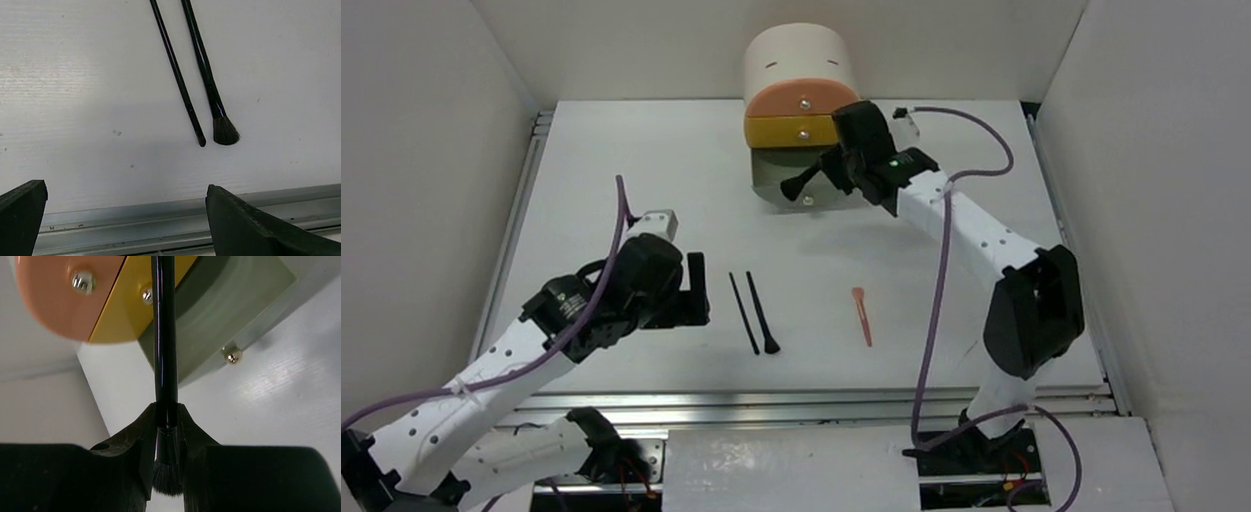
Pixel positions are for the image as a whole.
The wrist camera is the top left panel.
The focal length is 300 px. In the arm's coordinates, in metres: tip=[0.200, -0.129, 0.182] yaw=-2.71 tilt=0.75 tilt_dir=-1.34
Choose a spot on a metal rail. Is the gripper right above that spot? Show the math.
Metal rail: at (197, 218)
Spot straight below the gripper: (101, 147)
Error right in the picture ≈ 0.114 m
Error up in the picture ≈ -0.089 m
Picture right, in the arm's axes = (cos(yaw), sin(yaw)) = (cos(-2.71), sin(-2.71)) = (-0.908, -0.418)
Picture up, in the arm's axes = (-sin(yaw), cos(yaw)) = (0.418, -0.908)
Move = error right × picture right + error up × picture up = 0.114 × (-0.908, -0.418) + (-0.089) × (0.418, -0.908) = (-0.141, 0.033) m
Goal = tip + move = (0.200, -0.129) + (-0.141, 0.033) = (0.059, -0.096) m
Length of the move = √((-0.141)² + 0.033²) = 0.145 m
Lined up (within 0.02 m)? 0.145 ≥ 0.02, so no
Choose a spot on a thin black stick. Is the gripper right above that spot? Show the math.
Thin black stick: at (175, 66)
Spot straight below the gripper: (101, 147)
Error right in the picture ≈ 0.077 m
Error up in the picture ≈ 0.084 m
Picture right, in the arm's axes = (cos(yaw), sin(yaw)) = (cos(-2.71), sin(-2.71)) = (-0.908, -0.418)
Picture up, in the arm's axes = (-sin(yaw), cos(yaw)) = (0.418, -0.908)
Move = error right × picture right + error up × picture up = 0.077 × (-0.908, -0.418) + 0.084 × (0.418, -0.908) = (-0.035, -0.108) m
Goal = tip + move = (0.200, -0.129) + (-0.035, -0.108) = (0.165, -0.237) m
Length of the move = √((-0.035)² + (-0.108)²) = 0.114 m
Lined up (within 0.02 m)? 0.114 ≥ 0.02, so no
